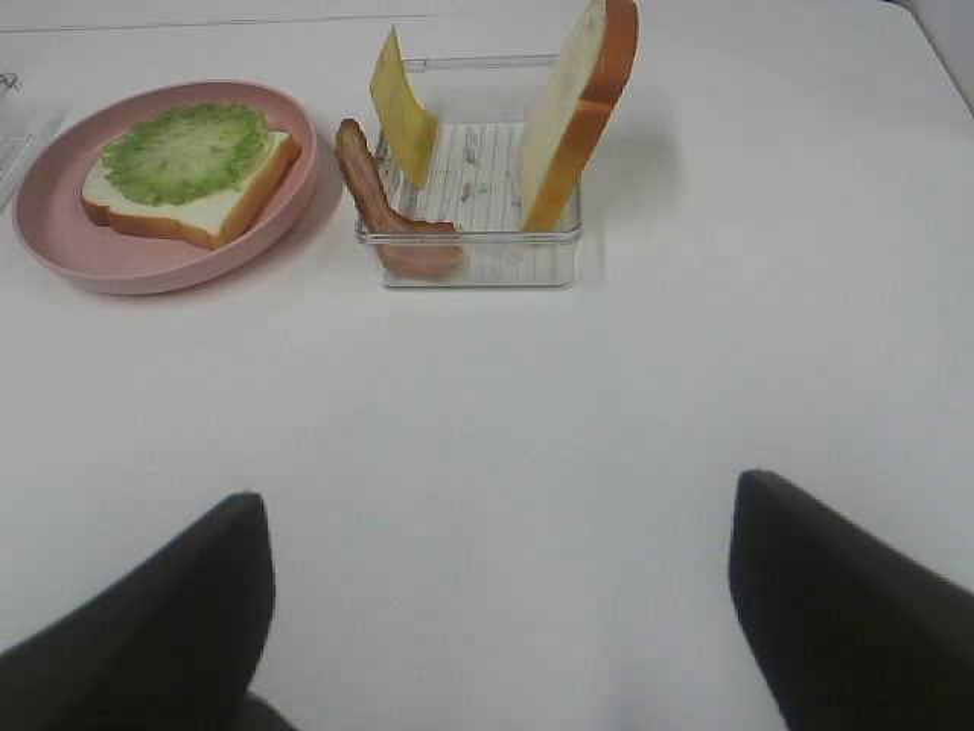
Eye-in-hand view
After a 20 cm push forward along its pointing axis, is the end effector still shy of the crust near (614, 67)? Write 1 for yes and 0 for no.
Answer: 1
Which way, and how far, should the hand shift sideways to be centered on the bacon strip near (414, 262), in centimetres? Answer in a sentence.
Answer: Compared with the fingertips, the bacon strip near (414, 262) sits off to the side by 3.7 cm to the left.
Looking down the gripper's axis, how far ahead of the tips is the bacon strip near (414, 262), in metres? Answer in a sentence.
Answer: The fingertips would draw even with the bacon strip near (414, 262) after a forward move of 0.346 m.
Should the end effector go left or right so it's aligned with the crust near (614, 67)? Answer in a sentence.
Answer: Relative to my fingers, the crust near (614, 67) is on my right.
